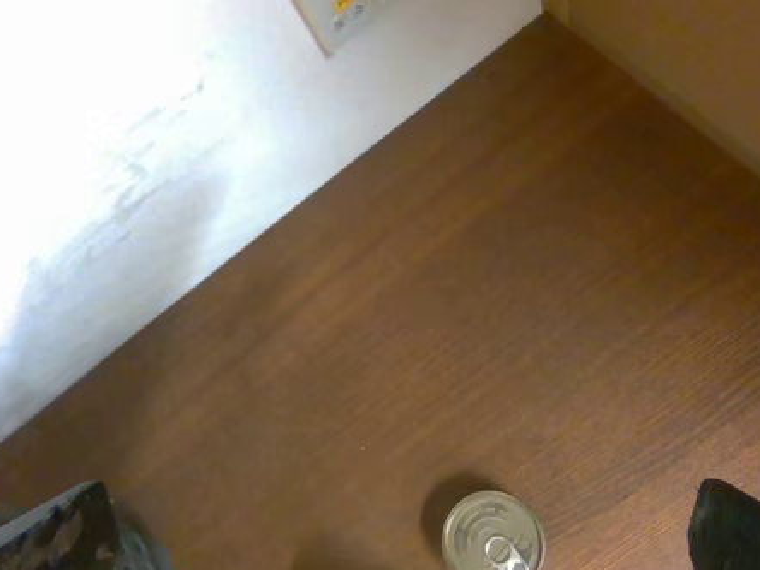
the tin can near (493, 538) lateral displacement relative to the gripper: right by 2.5 in
the tin can near (493, 538) approach depth from fingertips: 9.1 in
